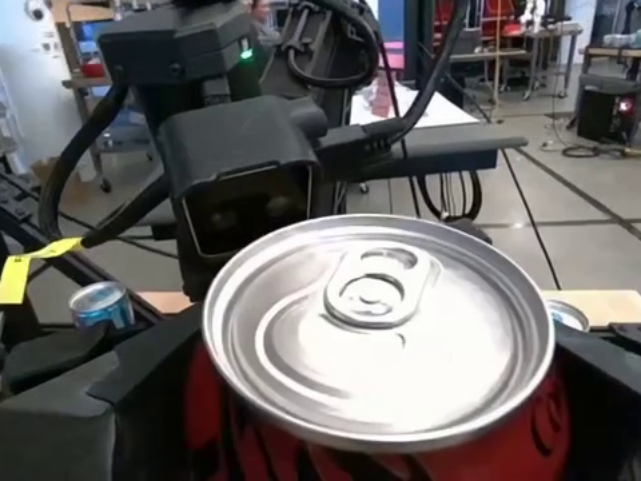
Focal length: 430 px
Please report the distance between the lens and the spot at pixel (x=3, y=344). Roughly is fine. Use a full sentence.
The range from the camera to the spot at pixel (x=3, y=344) is 49 centimetres.
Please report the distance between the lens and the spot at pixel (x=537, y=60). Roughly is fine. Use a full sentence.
The range from the camera to the spot at pixel (x=537, y=60) is 514 centimetres.
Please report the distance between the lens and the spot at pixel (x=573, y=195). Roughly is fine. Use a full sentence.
The range from the camera to the spot at pixel (x=573, y=195) is 322 centimetres.
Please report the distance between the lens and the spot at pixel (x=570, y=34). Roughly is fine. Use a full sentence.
The range from the camera to the spot at pixel (x=570, y=34) is 480 centimetres.
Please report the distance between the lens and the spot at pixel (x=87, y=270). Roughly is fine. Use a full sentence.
The range from the camera to the spot at pixel (x=87, y=270) is 45 centimetres.
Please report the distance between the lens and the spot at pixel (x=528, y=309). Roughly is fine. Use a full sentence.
The range from the camera to the spot at pixel (x=528, y=309) is 8 centimetres.
